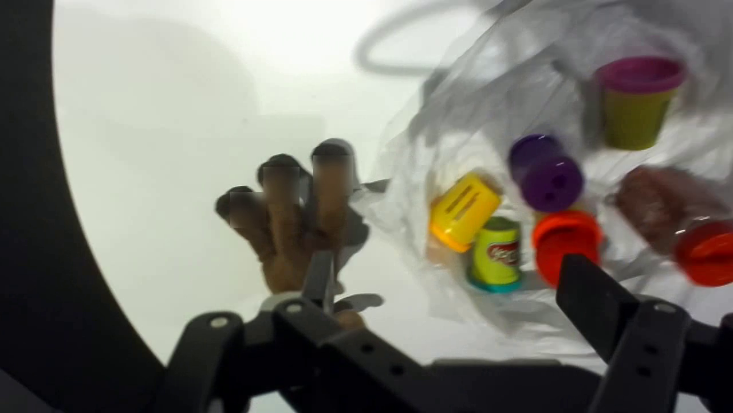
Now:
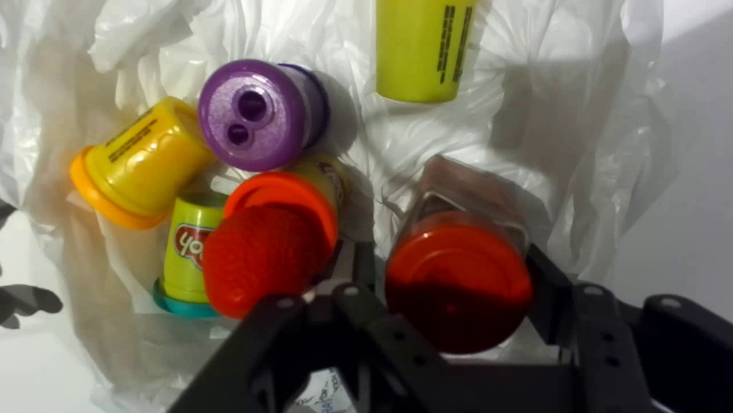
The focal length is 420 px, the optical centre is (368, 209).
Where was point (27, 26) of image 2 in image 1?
[419, 165]
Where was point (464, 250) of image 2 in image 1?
[719, 243]
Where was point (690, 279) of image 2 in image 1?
out of view
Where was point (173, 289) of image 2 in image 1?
[492, 279]
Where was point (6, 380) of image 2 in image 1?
hidden
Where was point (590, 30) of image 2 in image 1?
out of view
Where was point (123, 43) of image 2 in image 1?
[448, 152]
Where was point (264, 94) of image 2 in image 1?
[566, 174]
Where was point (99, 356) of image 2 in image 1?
[492, 322]
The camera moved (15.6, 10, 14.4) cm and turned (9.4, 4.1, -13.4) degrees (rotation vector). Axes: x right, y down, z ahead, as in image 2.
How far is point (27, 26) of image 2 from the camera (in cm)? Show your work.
Match in image 1: (419, 165)
Lens distortion: small
Without the rotation = (419, 165) rotated by (-9.4, -4.1, 13.4) degrees = (390, 243)
Disparity in x = 390 − 27 = 363 px
Pixels from centre = 390 − 368 = 22 px
Depth = (focal length × move right − pixels from centre × move ahead) ÷ disparity = (420 × 15.6 − 22 × 14.4) ÷ 363 = (6552 − 316.8) ÷ 363 = 6235.2 ÷ 363 = 17.2 cm
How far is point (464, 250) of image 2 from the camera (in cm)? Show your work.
Match in image 1: (719, 243)
Lens distortion: small
Without the rotation = (719, 243) rotated by (-9.4, -4.1, 13.4) degrees = (659, 387)
Disparity in x = 659 − 464 = 195 px
Pixels from centre = 659 − 368 = 291 px
Depth = (focal length × move right − pixels from centre × move ahead) ÷ disparity = (420 × 15.6 − 291 × 14.4) ÷ 195 = (6552 − 4190.4) ÷ 195 = 2361.6 ÷ 195 = 12.1 cm
